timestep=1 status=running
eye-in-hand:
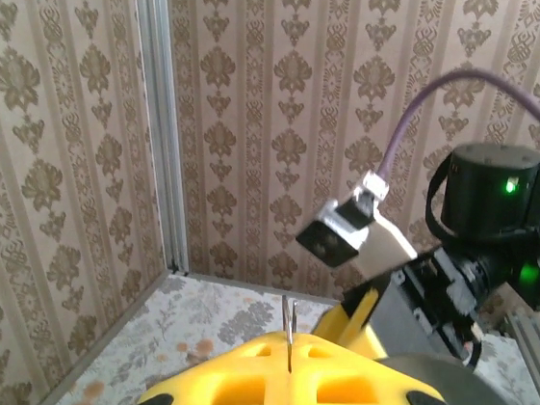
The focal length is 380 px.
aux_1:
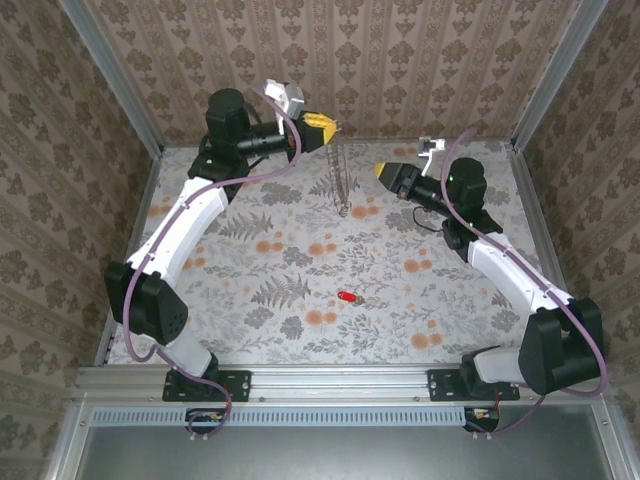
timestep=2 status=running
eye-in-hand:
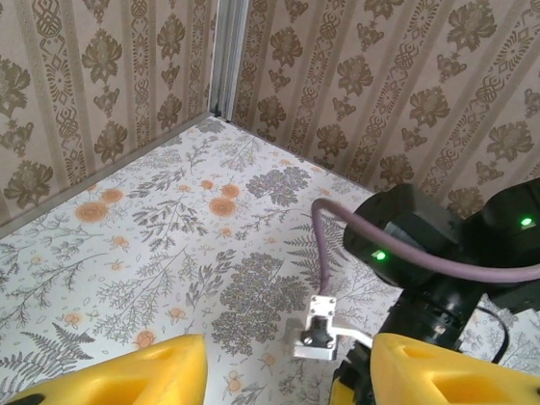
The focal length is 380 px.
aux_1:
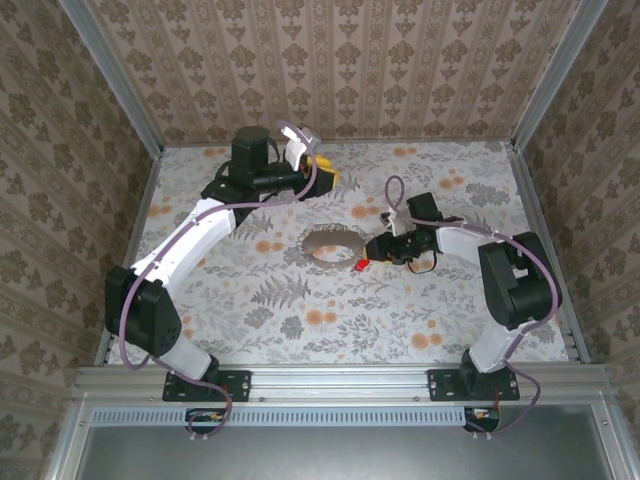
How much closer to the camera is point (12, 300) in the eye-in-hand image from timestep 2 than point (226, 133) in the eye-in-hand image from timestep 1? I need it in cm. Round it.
34 cm
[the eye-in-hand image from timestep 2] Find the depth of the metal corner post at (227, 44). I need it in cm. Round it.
74 cm
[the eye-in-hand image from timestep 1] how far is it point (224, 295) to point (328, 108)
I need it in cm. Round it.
42 cm
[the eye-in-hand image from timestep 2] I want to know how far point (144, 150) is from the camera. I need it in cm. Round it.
65 cm
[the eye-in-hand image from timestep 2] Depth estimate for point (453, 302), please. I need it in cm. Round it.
27 cm
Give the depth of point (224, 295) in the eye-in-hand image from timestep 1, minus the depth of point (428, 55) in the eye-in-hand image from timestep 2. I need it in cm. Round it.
17 cm
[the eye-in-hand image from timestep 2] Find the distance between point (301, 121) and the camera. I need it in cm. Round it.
77 cm
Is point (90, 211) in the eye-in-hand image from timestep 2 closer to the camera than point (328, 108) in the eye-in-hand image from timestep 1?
Yes
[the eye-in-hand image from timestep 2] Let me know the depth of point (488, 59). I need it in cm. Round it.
56 cm
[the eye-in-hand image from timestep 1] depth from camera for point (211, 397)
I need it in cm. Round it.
7 cm
